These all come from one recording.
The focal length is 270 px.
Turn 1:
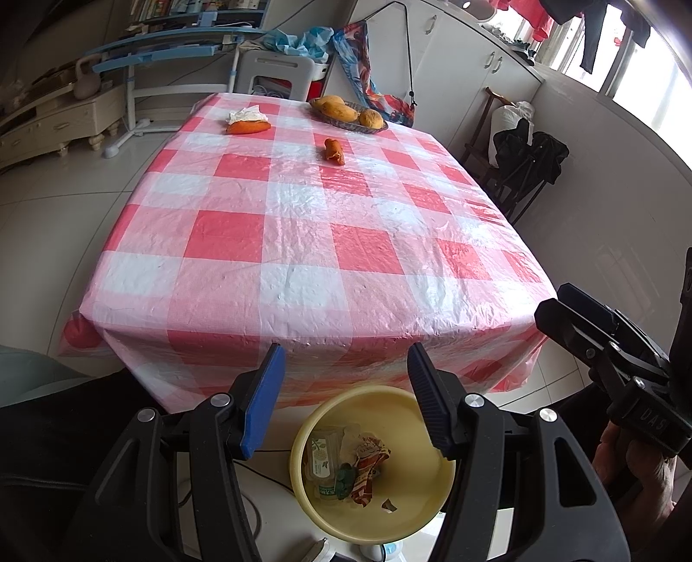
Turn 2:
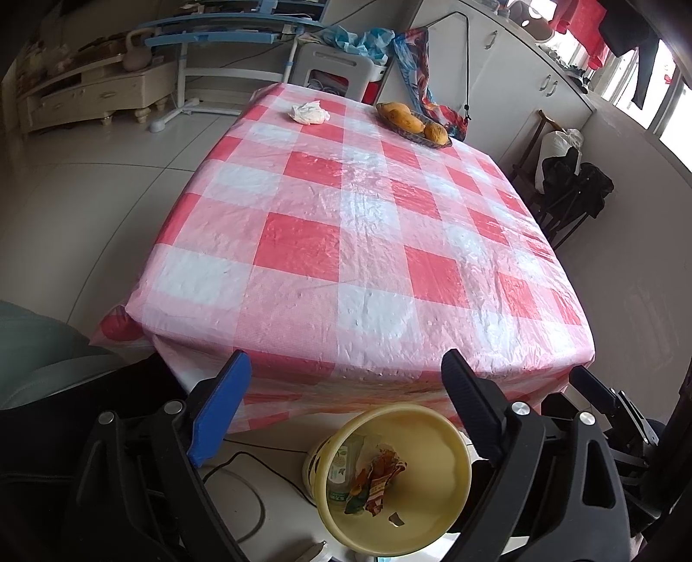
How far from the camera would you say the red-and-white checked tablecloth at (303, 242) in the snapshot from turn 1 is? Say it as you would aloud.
twenty-one centimetres
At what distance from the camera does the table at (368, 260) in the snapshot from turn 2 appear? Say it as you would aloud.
twenty centimetres
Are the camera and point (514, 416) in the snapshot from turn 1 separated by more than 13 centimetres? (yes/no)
no
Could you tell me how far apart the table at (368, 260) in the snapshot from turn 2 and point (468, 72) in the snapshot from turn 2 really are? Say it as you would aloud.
one hundred thirty-two centimetres
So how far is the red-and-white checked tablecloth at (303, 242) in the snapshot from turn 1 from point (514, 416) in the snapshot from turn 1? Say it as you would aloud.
eighteen centimetres
